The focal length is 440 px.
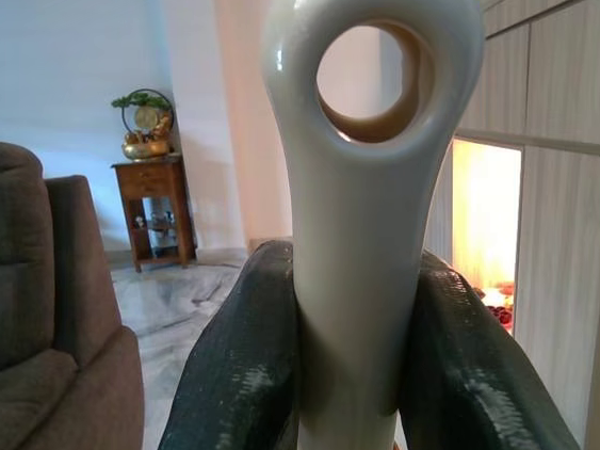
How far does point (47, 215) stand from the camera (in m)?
0.859

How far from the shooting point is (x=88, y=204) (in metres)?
0.963

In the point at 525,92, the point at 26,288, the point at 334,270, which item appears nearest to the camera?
the point at 334,270

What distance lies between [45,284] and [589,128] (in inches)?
45.77

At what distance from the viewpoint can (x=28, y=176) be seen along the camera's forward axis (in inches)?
32.85

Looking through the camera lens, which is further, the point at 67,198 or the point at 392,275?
the point at 67,198

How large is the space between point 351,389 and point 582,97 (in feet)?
3.605

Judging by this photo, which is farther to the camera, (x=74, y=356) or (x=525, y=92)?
(x=525, y=92)

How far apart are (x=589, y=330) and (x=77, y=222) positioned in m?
1.163

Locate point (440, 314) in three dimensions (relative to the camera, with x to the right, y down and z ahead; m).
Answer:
(0.023, 0.014, 0.069)

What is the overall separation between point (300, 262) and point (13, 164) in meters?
0.929

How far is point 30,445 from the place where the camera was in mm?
769

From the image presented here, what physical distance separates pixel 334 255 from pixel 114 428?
41.28 inches

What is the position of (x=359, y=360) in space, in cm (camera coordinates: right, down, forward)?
(1.0, 2.2, 7.1)

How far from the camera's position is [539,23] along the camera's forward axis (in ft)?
3.599

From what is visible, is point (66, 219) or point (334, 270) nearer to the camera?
point (334, 270)

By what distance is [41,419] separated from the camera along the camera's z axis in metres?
0.783

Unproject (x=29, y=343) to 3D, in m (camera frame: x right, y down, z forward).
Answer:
(-0.507, 0.223, 0.825)

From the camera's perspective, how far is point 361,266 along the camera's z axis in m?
0.063

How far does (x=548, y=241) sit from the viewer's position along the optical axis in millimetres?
1139

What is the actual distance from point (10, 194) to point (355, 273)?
3.028 ft

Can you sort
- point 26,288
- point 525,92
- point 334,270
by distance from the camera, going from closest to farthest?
1. point 334,270
2. point 26,288
3. point 525,92

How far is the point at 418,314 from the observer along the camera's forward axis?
0.073m
